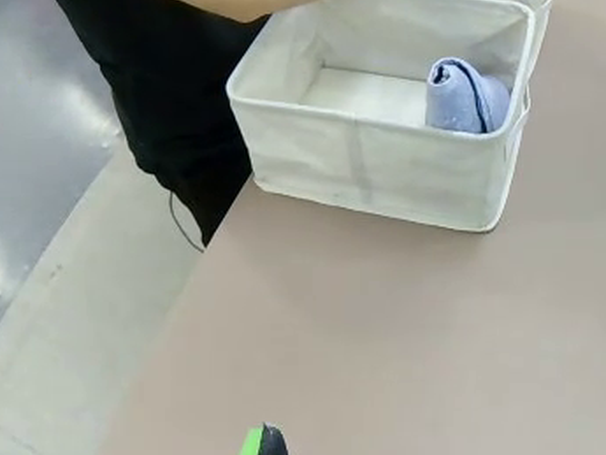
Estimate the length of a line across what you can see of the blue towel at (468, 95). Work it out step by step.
True size ≈ 5.9 cm
Endpoints: (465, 130), (472, 65)
Size in pixels = √((472 − 465)² + (130 − 65)²) = 65 px
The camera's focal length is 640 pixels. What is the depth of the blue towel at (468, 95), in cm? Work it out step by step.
Depth = focal length × true size / size in pixels = 640 × 5.9 / 65 = 58.1 cm
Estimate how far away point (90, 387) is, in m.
1.499
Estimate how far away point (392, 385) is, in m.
0.577
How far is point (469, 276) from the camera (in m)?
0.634
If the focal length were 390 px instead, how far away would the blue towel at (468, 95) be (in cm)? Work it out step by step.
Depth = focal length × true size / size in pixels = 390 × 5.9 / 65 = 35.4 cm
